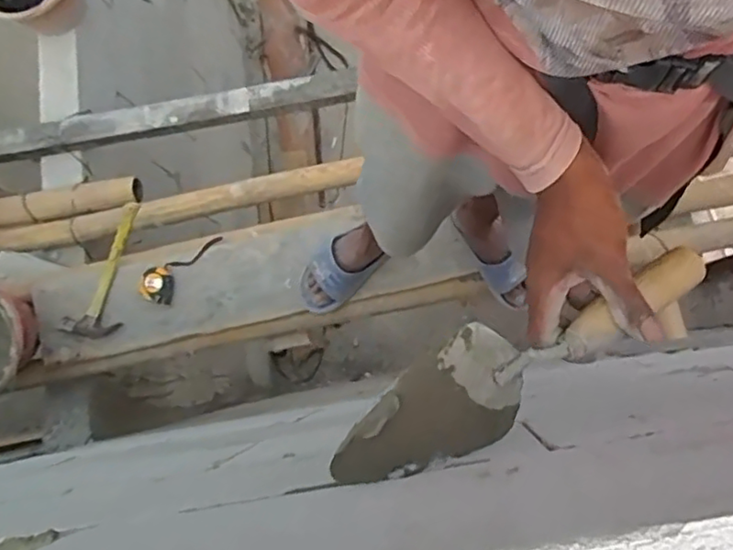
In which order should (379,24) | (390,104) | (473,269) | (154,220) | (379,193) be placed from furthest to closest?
(154,220)
(473,269)
(379,193)
(390,104)
(379,24)

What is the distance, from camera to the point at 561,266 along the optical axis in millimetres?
418

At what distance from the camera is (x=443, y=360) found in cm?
43.4

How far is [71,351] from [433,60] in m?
1.152

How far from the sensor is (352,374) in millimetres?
2820

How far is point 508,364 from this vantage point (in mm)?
455

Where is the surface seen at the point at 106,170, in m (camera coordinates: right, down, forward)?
(-0.720, -0.301, 1.830)

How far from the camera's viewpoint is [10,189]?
148.7 centimetres

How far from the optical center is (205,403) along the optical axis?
2.121 m

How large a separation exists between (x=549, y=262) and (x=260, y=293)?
36.86 inches

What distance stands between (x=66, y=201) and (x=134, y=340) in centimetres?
40.9

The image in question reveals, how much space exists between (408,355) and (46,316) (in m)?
1.615

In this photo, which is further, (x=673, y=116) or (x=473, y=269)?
(x=473, y=269)

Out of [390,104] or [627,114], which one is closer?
[627,114]

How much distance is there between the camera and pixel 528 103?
39.0cm

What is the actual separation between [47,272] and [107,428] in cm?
38.1

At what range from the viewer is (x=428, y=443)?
43.2 centimetres

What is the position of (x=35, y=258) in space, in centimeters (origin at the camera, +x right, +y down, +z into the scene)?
(-69.7, -4.1, 141.9)

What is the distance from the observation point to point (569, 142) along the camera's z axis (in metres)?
0.396

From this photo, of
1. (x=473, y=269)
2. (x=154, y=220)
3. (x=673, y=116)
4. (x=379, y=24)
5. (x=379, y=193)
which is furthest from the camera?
(x=154, y=220)

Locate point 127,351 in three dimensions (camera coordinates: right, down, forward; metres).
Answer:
(-0.463, 0.145, 1.301)

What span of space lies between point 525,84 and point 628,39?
0.069 metres
